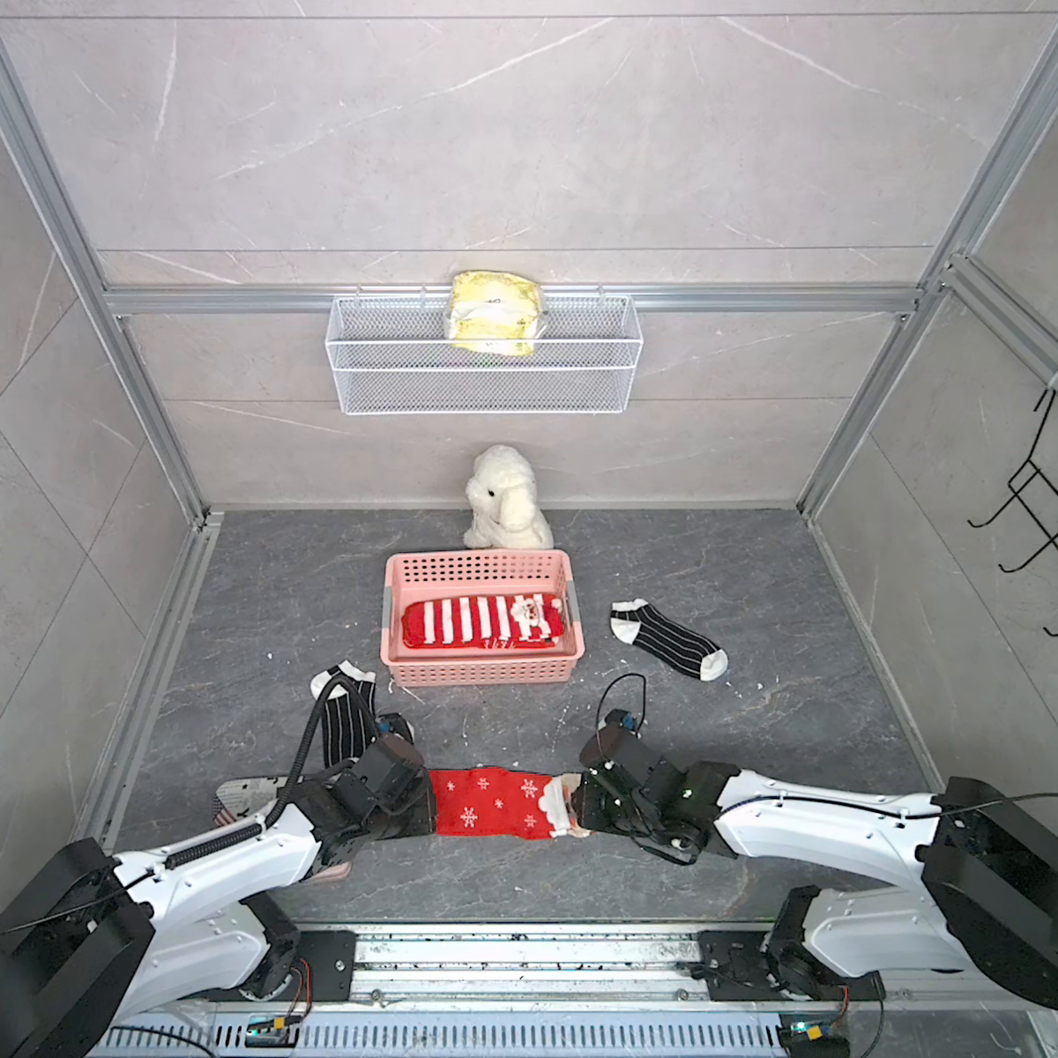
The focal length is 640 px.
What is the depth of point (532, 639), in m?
1.015
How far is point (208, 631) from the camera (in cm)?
106.2
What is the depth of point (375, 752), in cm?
67.7
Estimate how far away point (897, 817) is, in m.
0.484
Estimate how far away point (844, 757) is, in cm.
91.8
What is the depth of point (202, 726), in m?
0.958
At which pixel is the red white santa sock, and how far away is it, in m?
(481, 622), 1.022 m
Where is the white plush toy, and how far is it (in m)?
(500, 492), 0.995 m
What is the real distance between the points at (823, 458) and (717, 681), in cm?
49.9
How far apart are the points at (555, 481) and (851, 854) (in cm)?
83.6
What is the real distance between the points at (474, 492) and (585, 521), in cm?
29.2
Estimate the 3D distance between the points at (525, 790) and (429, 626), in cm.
29.6
